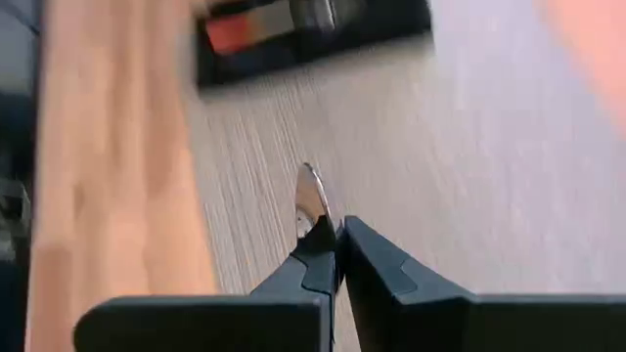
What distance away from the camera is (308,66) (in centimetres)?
31.2

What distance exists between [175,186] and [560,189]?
0.34 metres

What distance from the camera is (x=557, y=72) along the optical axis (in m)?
0.26

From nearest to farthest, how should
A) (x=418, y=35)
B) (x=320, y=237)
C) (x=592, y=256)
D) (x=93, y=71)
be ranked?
(x=320, y=237)
(x=592, y=256)
(x=418, y=35)
(x=93, y=71)

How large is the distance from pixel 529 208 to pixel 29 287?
47.5 centimetres

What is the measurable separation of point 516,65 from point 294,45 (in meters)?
0.20

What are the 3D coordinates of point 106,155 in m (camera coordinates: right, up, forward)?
(-0.225, 0.023, 0.340)

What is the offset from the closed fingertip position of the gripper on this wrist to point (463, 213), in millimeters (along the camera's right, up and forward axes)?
(109, -11, 143)

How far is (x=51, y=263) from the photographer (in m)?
0.32

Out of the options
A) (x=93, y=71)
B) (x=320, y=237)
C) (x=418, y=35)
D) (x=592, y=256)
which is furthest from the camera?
(x=93, y=71)

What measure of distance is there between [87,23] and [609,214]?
574 millimetres

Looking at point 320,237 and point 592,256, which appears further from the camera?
point 592,256

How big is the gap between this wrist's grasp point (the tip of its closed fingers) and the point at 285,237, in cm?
17.5

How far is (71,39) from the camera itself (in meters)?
0.39

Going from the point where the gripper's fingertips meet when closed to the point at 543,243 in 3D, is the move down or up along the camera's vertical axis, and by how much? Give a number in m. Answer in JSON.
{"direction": "down", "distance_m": 0.032}

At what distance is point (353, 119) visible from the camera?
11.41 inches

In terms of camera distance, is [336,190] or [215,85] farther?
[215,85]

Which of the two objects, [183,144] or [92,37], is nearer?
[183,144]

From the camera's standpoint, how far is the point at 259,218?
0.29 metres

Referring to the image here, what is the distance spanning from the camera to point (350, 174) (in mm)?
278

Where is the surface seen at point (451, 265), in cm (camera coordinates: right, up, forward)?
(10.7, -6.9, 24.5)

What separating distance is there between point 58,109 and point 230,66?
22.3cm

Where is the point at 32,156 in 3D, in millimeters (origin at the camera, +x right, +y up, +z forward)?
(-325, 23, 362)

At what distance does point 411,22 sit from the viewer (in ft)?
0.98

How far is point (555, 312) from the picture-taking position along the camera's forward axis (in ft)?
0.11

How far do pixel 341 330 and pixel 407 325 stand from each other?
0.719 feet

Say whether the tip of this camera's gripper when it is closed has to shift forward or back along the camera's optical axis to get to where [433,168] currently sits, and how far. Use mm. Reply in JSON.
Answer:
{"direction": "forward", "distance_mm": 155}
